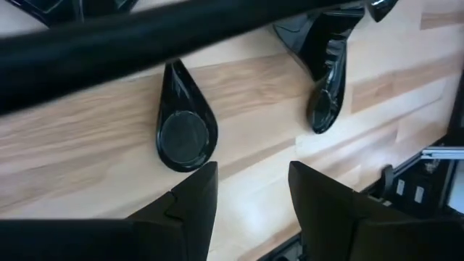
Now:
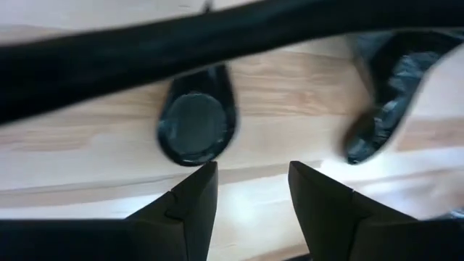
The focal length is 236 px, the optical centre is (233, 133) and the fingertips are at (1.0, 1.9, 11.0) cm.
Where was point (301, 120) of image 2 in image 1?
[266, 109]
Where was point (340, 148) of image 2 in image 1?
[305, 123]
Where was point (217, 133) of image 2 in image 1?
[204, 138]
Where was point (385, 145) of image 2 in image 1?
[341, 110]
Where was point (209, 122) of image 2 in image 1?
[195, 131]
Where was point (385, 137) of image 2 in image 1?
[336, 104]
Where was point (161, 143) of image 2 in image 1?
[162, 159]
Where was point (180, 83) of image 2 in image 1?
[165, 108]
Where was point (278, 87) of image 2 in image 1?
[238, 89]
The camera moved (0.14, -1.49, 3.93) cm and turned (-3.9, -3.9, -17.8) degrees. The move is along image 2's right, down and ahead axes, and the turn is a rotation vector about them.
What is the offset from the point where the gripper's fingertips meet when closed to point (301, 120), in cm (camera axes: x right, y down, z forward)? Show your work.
In image 1: (266, 109)
Lens distortion: small
Without the rotation = (266, 109) rotated by (3.9, 3.9, 17.8) degrees = (291, 107)
Disparity in y = 107 - 120 = -13 px
Pixels from centre = 107 - 133 = -26 px
Depth = (focal length * move down - pixels from centre * move ahead) / disparity = (236 * (-1.49) - (-26) * 3.93) / (-13) = (-351.64 - (-102.18)) / (-13) = -249.46 / (-13) = 19.2 cm
Right of the camera = (x - centre x) * depth / focal length = (301 - 233) * 19.2 / 236 = 5.5 cm
Down from the camera = (y - centre y) * depth / focal length = (120 - 133) * 19.2 / 236 = -1.1 cm
From the fingertips = (right, down, depth) - fingertips = (5.5, -1.1, 19.2) - (1.0, 1.9, 11.0) = (4.5, -3.0, 8.2) cm
Would closing now pinch that exact spot? no
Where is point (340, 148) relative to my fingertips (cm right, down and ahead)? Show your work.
In image 1: (305, 123)
Lens distortion: small
Without the rotation = (305, 123) rotated by (3.9, 3.9, 17.8) degrees = (325, 132)
Disparity in y = 132 - 148 = -16 px
Pixels from centre = 132 - 133 = -1 px
Depth = (focal length * move down - pixels from centre * move ahead) / disparity = (236 * (-1.49) - (-1) * 3.93) / (-16) = (-351.64 - (-3.93)) / (-16) = -347.71 / (-16) = 21.7 cm
Right of the camera = (x - centre x) * depth / focal length = (340 - 233) * 21.7 / 236 = 9.8 cm
Down from the camera = (y - centre y) * depth / focal length = (148 - 133) * 21.7 / 236 = 1.4 cm
From the fingertips = (right, down, depth) - fingertips = (9.8, 1.4, 21.7) - (1.0, 1.9, 11.0) = (8.8, -0.5, 10.7) cm
Would closing now pinch that exact spot? no
